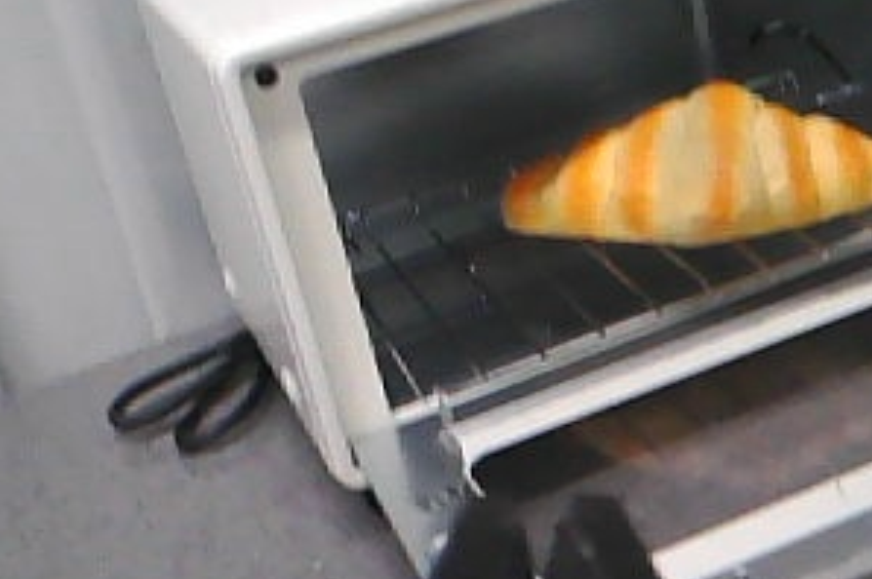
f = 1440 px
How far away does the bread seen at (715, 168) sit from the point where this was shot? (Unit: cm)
Around 52.4 cm.
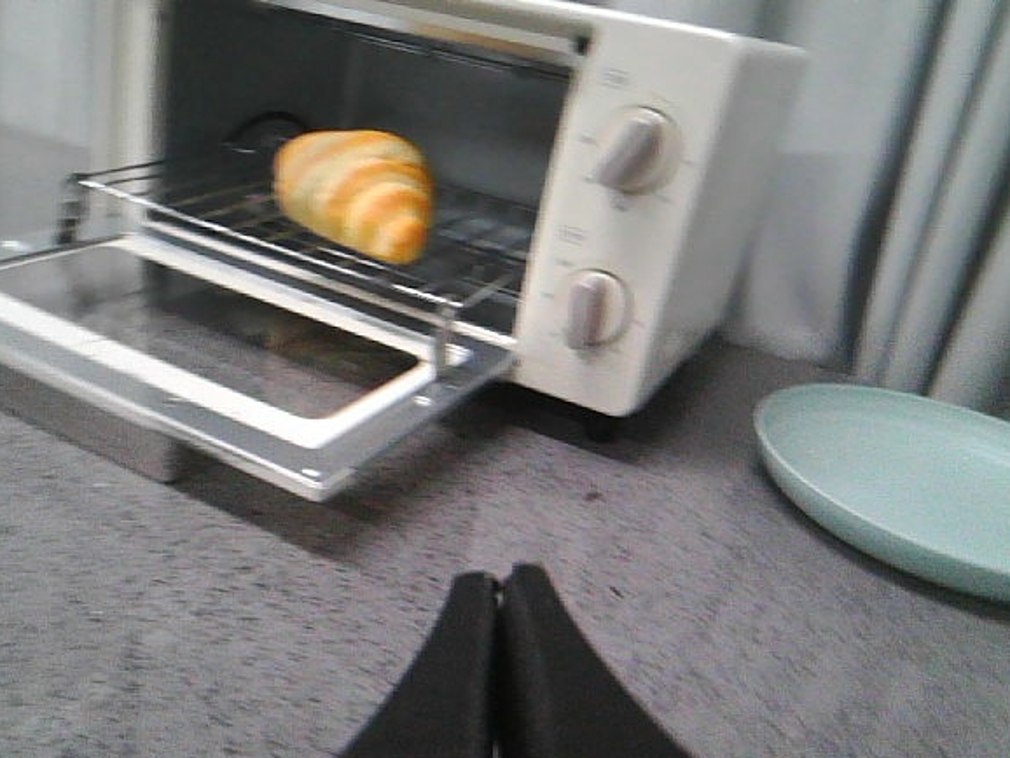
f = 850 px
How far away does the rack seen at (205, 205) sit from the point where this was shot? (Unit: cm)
Around 56.8 cm.
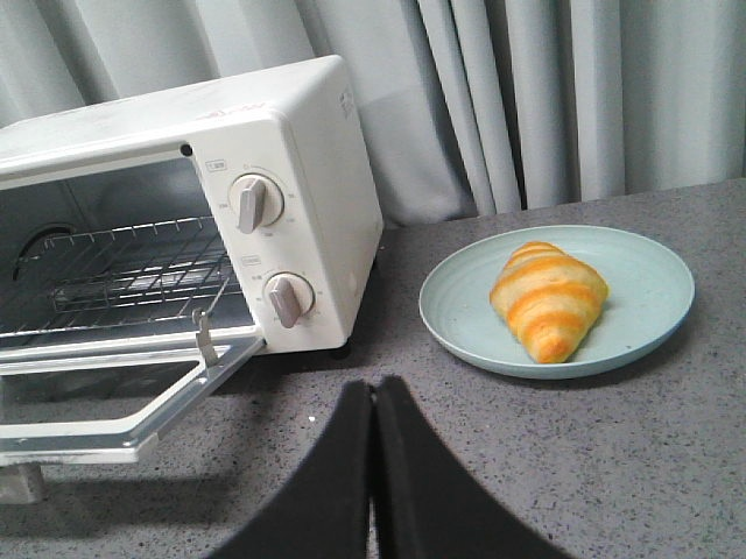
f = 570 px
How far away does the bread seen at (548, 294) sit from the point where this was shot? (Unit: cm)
Around 40.2 cm.
